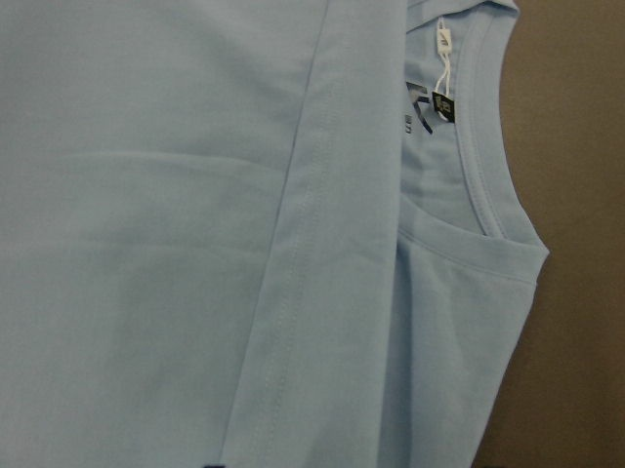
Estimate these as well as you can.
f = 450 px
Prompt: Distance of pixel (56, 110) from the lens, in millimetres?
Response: Maybe 261 millimetres.

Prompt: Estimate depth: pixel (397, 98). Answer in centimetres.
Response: It's 25.3 centimetres away.

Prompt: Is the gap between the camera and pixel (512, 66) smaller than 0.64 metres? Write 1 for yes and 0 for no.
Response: 1

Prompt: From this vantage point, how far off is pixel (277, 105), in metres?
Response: 0.256 metres or so.

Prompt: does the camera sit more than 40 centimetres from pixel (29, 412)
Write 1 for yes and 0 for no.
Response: 0

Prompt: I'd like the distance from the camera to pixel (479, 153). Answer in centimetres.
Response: That's 23.8 centimetres.

